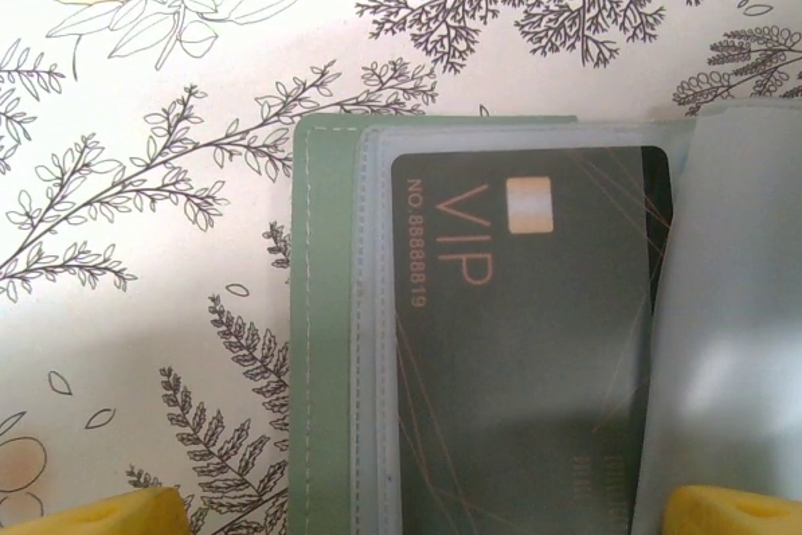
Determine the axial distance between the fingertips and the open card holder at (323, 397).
Approx. 0.015 m.

